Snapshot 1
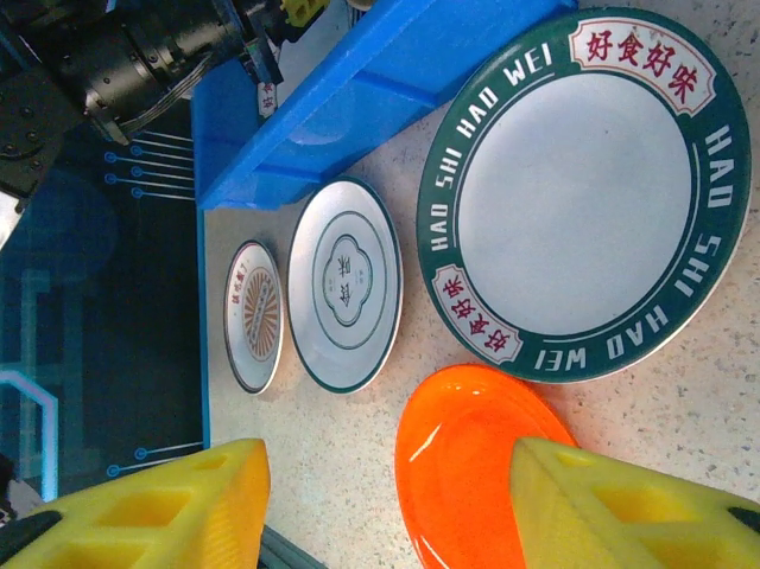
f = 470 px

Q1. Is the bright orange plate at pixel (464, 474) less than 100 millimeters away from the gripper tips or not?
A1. No

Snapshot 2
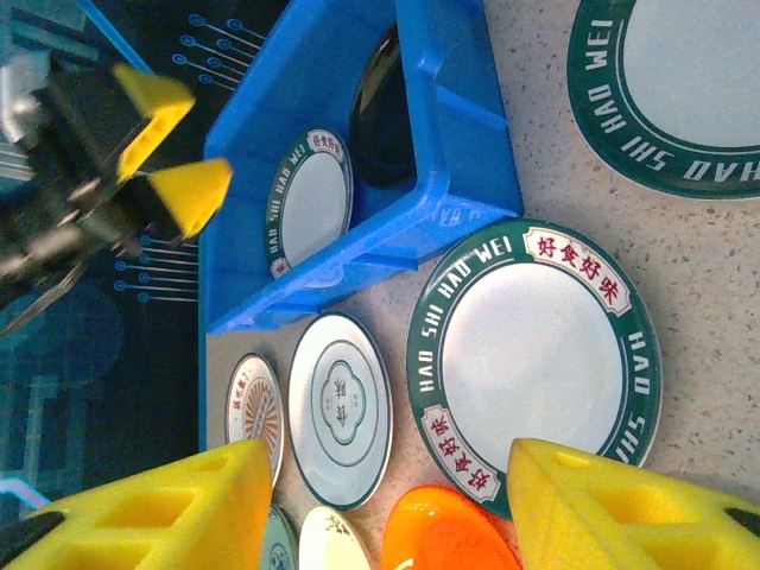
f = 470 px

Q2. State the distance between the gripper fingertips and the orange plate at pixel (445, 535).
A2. 271 millimeters

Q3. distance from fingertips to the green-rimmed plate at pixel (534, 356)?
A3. 209 millimeters

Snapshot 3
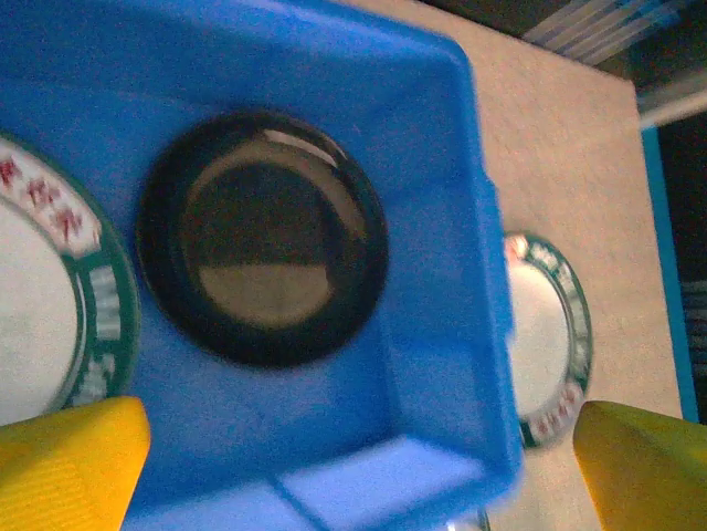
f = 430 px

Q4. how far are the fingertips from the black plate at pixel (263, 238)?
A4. 172 millimeters

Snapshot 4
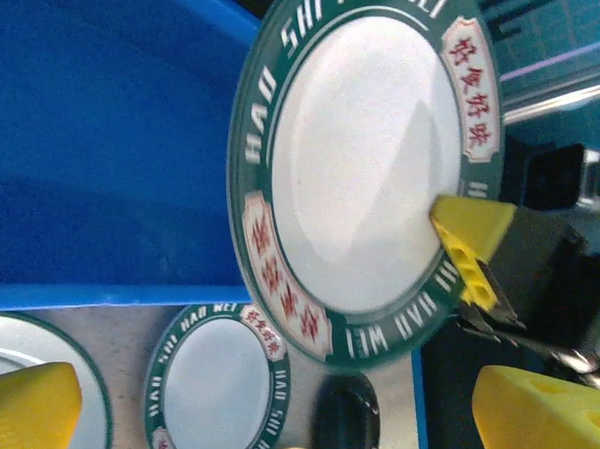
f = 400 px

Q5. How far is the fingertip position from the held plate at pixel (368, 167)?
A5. 127 millimeters

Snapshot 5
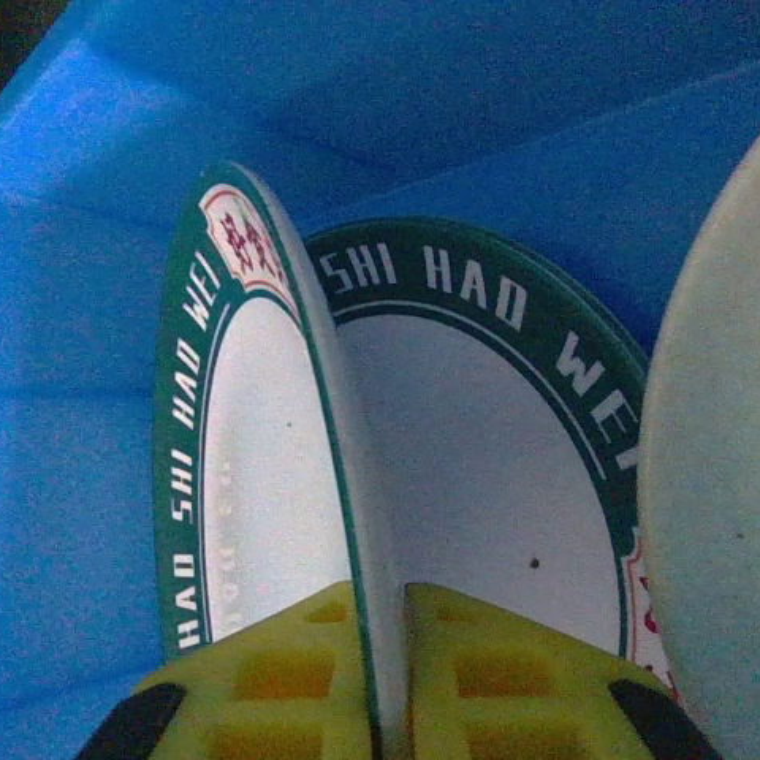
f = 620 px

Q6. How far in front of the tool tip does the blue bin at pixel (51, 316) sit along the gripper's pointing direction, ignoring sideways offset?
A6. 113 millimeters

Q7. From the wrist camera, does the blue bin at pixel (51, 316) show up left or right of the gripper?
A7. Left

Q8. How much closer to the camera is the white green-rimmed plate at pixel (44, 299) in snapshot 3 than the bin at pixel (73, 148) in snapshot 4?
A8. 111 millimeters

